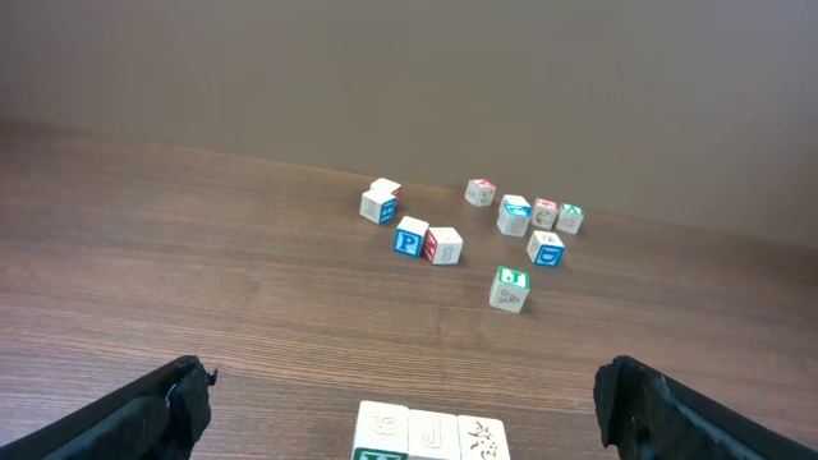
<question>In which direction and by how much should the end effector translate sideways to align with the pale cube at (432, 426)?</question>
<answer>right by 1.3 cm</answer>
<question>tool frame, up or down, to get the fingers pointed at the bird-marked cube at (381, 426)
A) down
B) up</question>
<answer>A)</answer>
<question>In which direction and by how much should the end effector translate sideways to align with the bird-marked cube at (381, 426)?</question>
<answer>left by 1.6 cm</answer>
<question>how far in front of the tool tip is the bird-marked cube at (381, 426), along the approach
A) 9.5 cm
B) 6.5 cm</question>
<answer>A)</answer>
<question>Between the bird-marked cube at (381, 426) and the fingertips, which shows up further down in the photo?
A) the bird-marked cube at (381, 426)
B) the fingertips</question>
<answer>A)</answer>
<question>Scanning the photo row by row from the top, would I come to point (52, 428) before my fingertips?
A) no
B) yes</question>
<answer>A)</answer>
